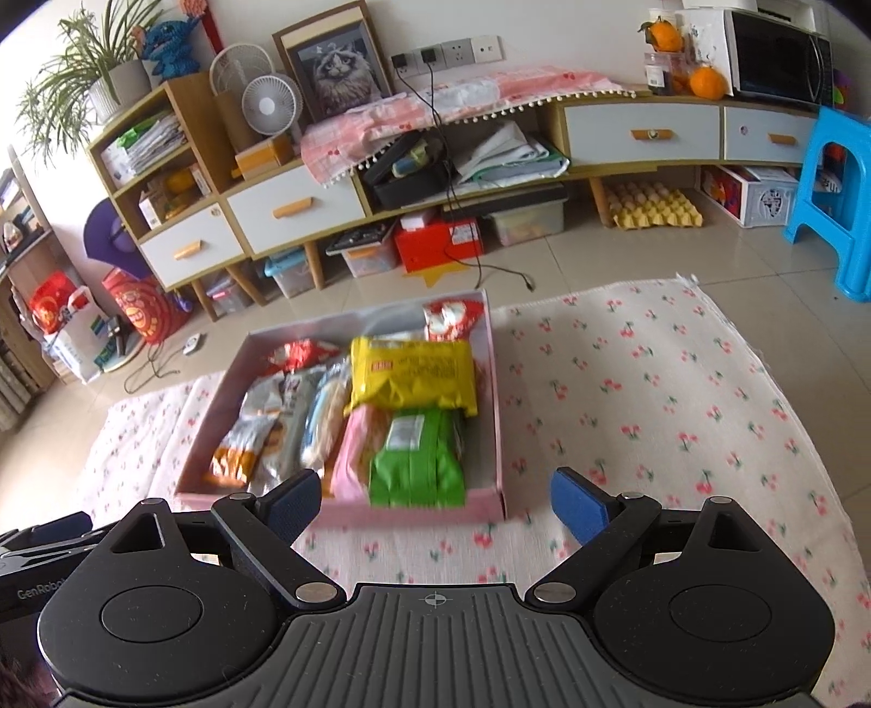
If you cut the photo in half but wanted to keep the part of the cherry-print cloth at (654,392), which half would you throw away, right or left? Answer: Left.
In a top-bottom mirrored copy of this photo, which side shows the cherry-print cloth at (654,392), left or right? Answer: Right.
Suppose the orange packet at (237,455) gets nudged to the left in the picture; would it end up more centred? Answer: No.
